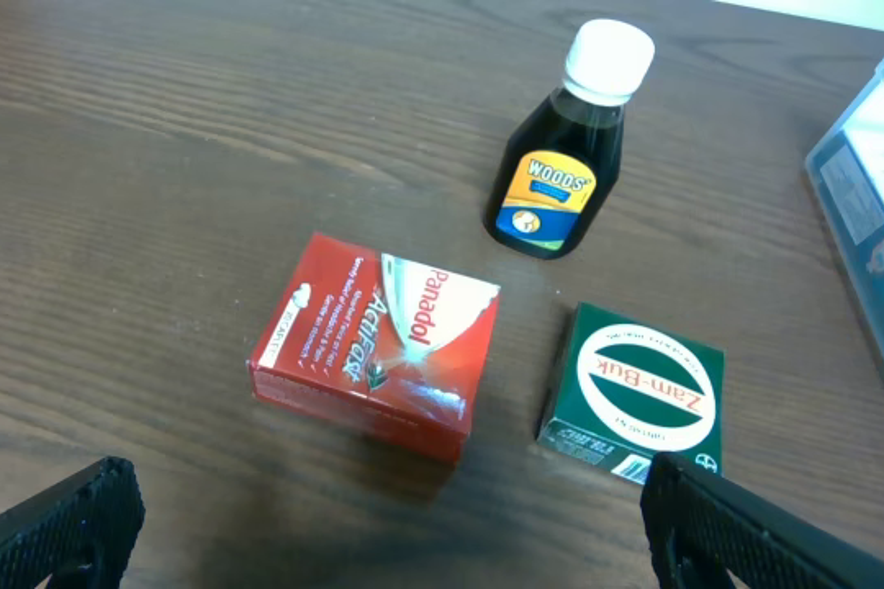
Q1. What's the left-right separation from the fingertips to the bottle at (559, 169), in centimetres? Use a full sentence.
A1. The side offset from the fingertips to the bottle at (559, 169) works out to 8.1 centimetres right.

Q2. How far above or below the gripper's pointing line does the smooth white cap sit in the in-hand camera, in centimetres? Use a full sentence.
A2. To bring the jaws onto the smooth white cap vertically in the wrist view, the gripper should travel 6.8 centimetres up.

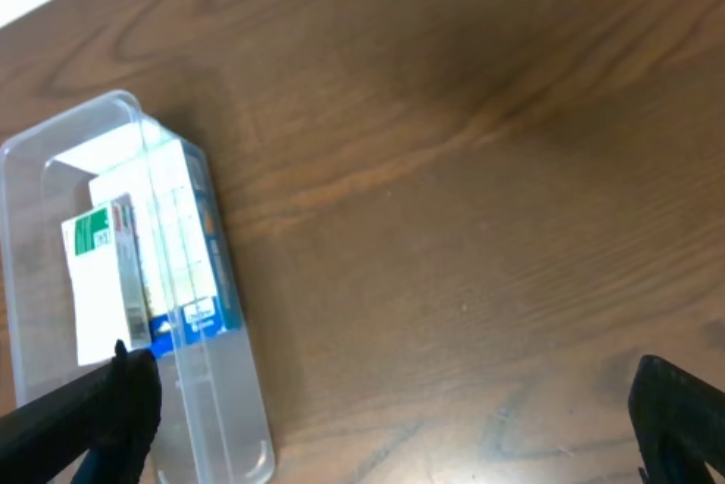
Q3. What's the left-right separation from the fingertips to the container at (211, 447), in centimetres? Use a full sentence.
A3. The side offset from the fingertips to the container works out to 13.0 centimetres left.

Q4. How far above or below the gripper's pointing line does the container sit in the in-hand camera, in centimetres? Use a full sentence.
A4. To bring the jaws onto the container vertically in the wrist view, the gripper should travel 21.6 centimetres down.

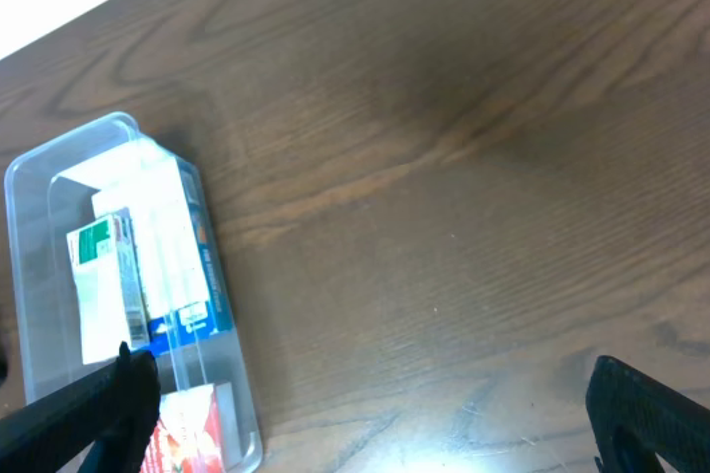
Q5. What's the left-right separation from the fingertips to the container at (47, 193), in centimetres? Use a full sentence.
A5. The side offset from the fingertips to the container works out to 29.2 centimetres left.

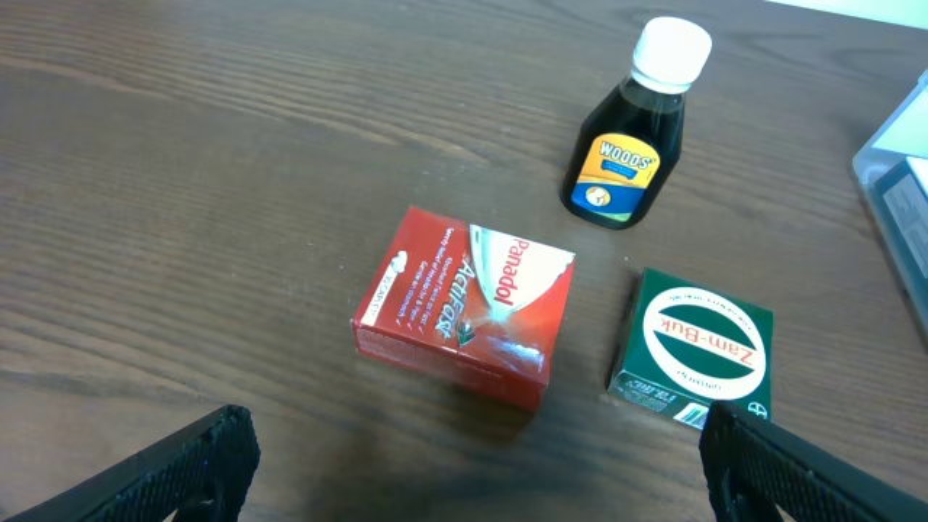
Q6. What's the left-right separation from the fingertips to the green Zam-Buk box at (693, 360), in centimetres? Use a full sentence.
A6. The side offset from the fingertips to the green Zam-Buk box at (693, 360) works out to 10.1 centimetres right.

